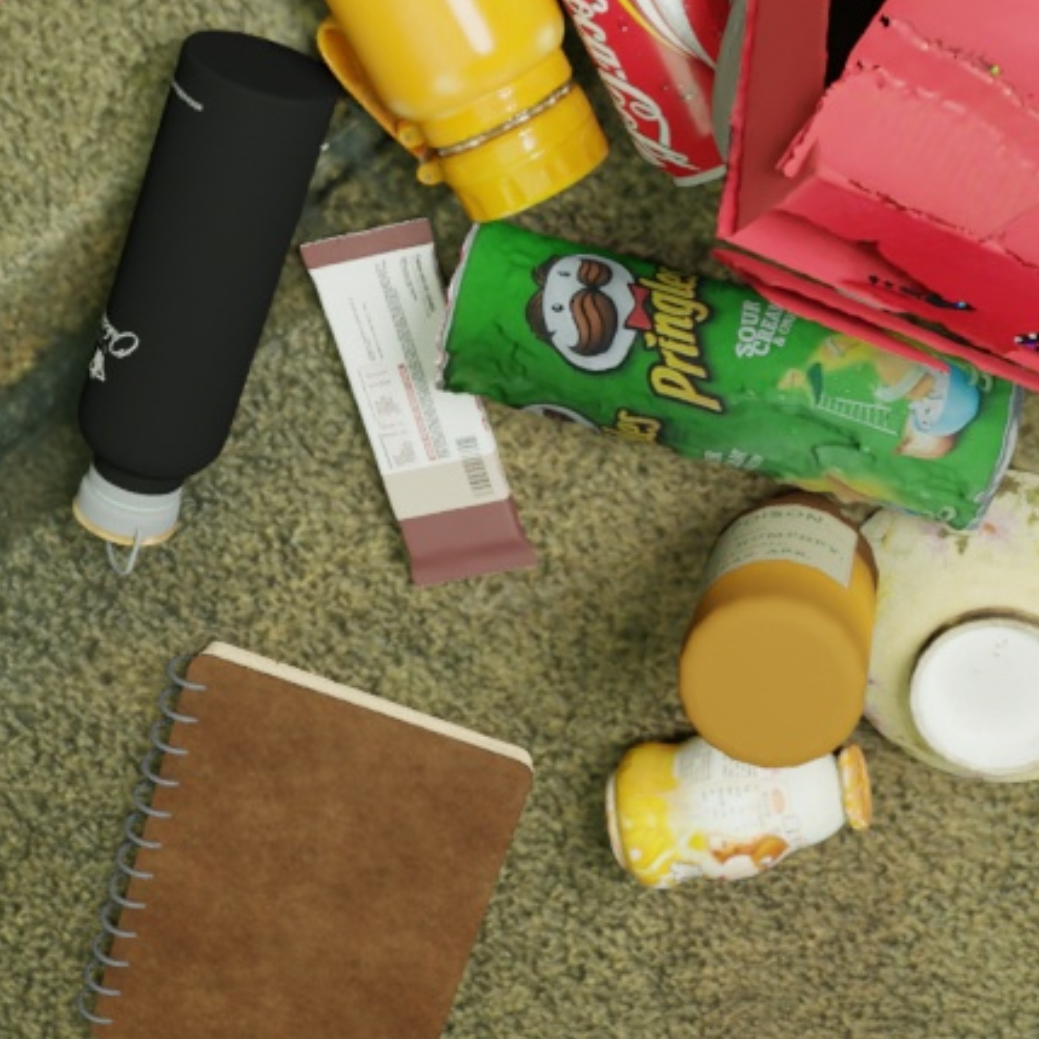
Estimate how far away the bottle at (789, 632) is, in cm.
84.8
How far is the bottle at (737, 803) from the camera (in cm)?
94.2
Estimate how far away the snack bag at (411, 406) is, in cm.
91.6
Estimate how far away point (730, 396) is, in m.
0.824
